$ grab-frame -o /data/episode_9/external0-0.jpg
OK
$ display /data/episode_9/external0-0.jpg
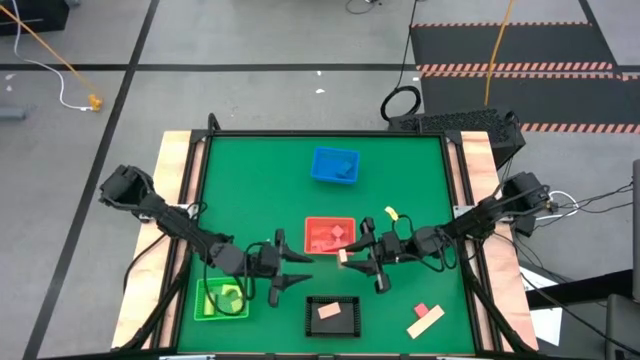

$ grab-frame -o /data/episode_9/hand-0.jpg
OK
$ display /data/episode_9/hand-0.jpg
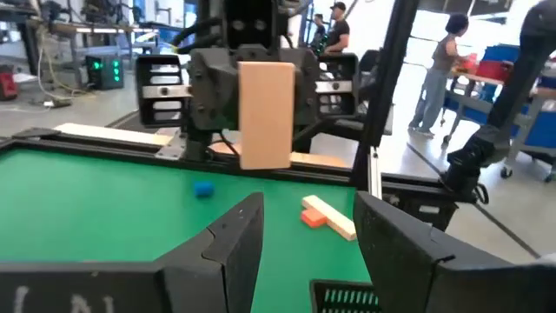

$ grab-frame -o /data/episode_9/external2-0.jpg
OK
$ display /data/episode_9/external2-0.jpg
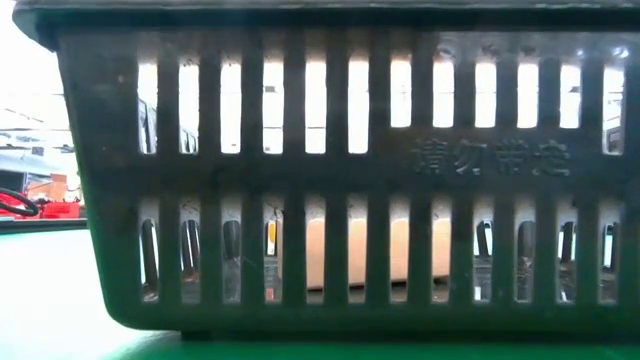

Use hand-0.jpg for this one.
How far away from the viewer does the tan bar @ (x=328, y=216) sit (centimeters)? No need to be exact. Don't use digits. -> Forty-seven centimetres
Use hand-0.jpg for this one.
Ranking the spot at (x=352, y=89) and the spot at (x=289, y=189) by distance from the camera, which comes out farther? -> The spot at (x=289, y=189)
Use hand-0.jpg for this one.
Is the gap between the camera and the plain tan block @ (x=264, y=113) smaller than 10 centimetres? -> No
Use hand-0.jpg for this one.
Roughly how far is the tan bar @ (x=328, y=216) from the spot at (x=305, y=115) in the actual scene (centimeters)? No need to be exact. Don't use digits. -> Twenty-nine centimetres
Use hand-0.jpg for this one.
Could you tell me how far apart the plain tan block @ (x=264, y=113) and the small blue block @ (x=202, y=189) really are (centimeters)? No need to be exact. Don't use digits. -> Thirty-seven centimetres
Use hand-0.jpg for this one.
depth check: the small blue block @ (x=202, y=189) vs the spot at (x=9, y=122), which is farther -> The spot at (x=9, y=122)
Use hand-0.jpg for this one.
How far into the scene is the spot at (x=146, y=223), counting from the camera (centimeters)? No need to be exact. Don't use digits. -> Forty-two centimetres
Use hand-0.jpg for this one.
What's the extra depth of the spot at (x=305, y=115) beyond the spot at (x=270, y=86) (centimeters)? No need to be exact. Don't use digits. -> Seven centimetres
